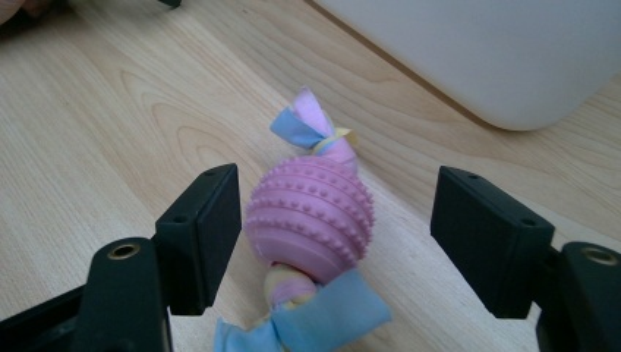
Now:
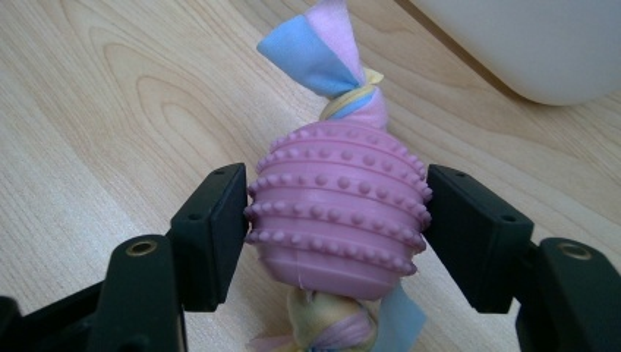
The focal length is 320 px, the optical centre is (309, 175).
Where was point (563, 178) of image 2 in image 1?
[537, 191]
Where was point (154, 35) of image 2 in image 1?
[191, 96]
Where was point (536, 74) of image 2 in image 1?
[499, 106]
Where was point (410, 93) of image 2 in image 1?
[399, 128]
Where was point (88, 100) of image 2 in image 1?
[140, 147]
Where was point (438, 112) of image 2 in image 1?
[423, 142]
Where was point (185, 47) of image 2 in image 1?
[215, 103]
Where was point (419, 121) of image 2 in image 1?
[407, 150]
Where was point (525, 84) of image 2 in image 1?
[492, 115]
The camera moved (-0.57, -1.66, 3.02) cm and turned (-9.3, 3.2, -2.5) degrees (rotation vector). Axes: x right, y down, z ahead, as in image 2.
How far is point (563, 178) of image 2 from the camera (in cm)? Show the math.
In image 1: (537, 191)
Lens distortion: small
Without the rotation = (537, 191) rotated by (9.3, -3.2, 2.5) degrees = (512, 149)
Shift in x = 512 - 563 = -51 px
Pixels from centre = 512 - 309 = 203 px
Depth = (focal length * move right - pixels from centre * move ahead) / shift = (320 * (-0.57) - 203 * 3.02) / (-51) = (-182.4 - 613.06) / (-51) = -795.46 / (-51) = 15.6 cm
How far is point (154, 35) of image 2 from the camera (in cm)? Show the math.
In image 1: (191, 96)
Lens distortion: small
Without the rotation = (191, 96) rotated by (9.3, -3.2, 2.5) degrees = (168, 29)
Shift in x = 168 - 154 = 14 px
Pixels from centre = 168 - 309 = -141 px
Depth = (focal length * move right - pixels from centre * move ahead) / shift = (320 * (-0.57) - (-141) * 3.02) / 14 = (-182.4 - (-425.82)) / 14 = 243.42 / 14 = 17.4 cm
